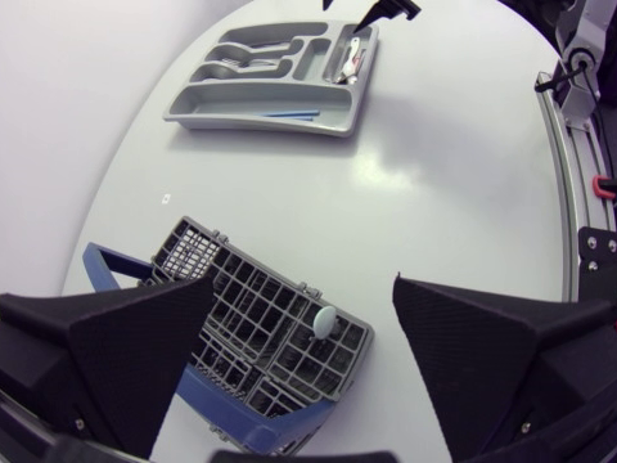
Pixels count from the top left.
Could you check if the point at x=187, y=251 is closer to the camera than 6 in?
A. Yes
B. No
B. No
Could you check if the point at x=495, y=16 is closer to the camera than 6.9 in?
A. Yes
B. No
B. No
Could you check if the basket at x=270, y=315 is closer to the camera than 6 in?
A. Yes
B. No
B. No
